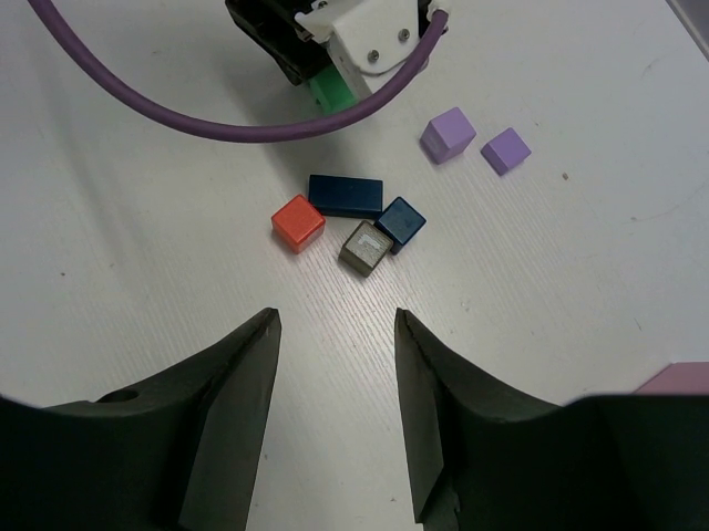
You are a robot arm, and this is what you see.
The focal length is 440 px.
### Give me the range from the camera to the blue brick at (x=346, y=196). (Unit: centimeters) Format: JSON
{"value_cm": 34.7}

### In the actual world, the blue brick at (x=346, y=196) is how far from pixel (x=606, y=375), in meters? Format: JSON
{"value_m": 0.262}

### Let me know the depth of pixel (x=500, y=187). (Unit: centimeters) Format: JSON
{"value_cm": 38.2}

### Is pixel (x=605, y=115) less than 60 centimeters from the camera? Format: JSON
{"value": true}

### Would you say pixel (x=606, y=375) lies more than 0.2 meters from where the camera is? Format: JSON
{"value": true}

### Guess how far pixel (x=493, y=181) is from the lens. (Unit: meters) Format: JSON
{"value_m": 0.382}

